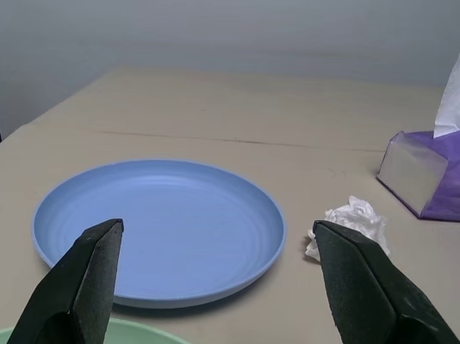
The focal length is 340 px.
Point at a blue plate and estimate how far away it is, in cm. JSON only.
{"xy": [160, 230], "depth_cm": 27.5}
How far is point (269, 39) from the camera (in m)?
1.031
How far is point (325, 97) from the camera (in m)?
0.773
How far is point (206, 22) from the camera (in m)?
1.042
